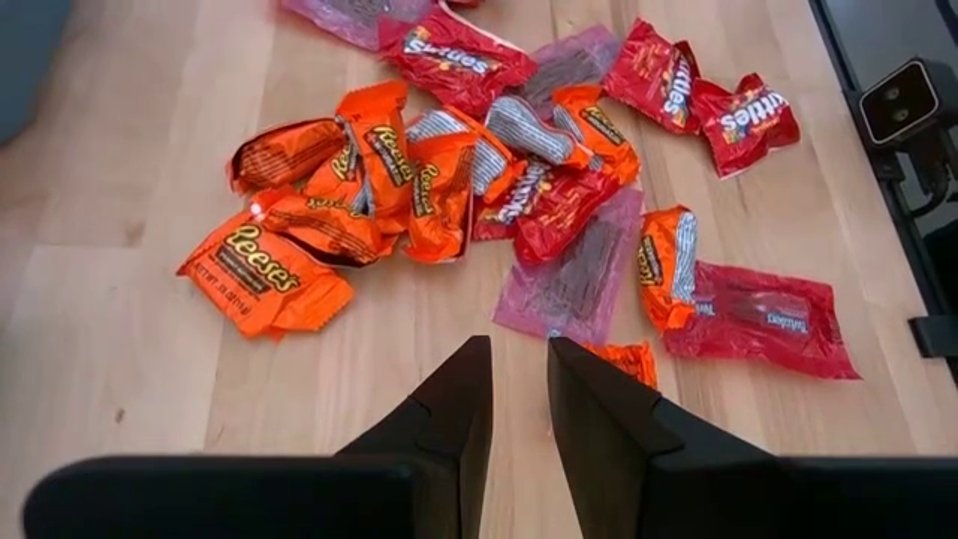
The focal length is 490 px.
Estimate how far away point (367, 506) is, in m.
0.04
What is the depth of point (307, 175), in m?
0.27
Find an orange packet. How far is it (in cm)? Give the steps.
Location: (277, 157)
Edges: (279, 126), (293, 181)
Size in pixels = √((293 − 279)² + (181 − 126)²) = 57 px
Actual size ≈ 2.9 cm
Distance from the camera = focal length × actual size / size in pixels = 490 × 2.9 / 57 = 24.9 cm
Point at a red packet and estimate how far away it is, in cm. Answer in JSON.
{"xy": [750, 126], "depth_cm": 31.9}
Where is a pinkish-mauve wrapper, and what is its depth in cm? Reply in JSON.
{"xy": [533, 312], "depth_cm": 26.3}
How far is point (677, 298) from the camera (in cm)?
25.7
